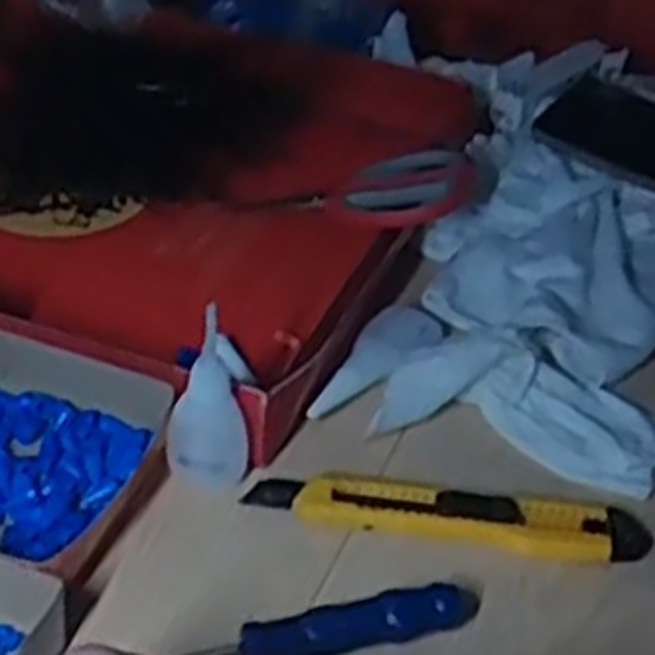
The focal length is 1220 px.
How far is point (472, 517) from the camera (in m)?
0.527
